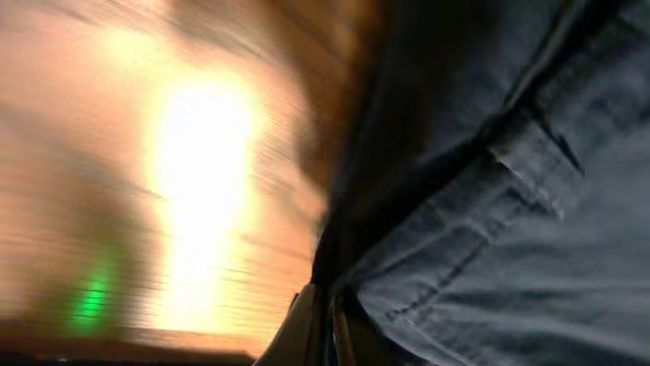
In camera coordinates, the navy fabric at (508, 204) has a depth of 13.9 centimetres.
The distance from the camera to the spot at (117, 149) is 9.8 centimetres.
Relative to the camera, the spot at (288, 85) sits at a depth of 9.5 centimetres.
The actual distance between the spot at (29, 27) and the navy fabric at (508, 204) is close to 16.4 centimetres.
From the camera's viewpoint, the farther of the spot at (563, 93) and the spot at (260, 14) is the spot at (563, 93).
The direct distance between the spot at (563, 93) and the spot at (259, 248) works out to 12.8 centimetres.
